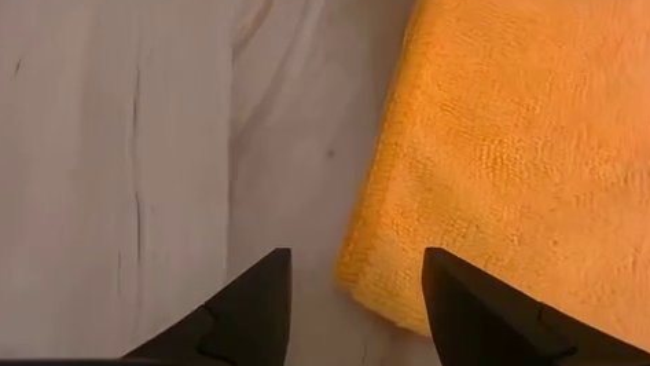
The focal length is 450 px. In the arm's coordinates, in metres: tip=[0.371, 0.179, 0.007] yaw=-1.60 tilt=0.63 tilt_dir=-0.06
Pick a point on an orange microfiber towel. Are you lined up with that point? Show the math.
Orange microfiber towel: at (568, 165)
Spot straight below the gripper: (360, 269)
Error right in the image ~ 0.066 m
Error up in the image ~ 0.032 m
Image right, in the arm's axes = (cos(yaw), sin(yaw)) = (cos(-1.60), sin(-1.60)) = (-0.029, -1.000)
Image up, in the arm's axes = (-sin(yaw), cos(yaw)) = (1.000, -0.029)
Move = error right * image right + error up * image up = 0.066 * (-0.029, -1.000) + 0.032 * (1.000, -0.029) = (0.030, -0.067) m
Goal = tip + move = (0.371, 0.179) + (0.030, -0.067) = (0.401, 0.112) m
Distance to move = sqrt(0.030**2 + (-0.067)**2) = 0.073 m
Lined up (within 0.02 m)? 0.073 >= 0.02, so no
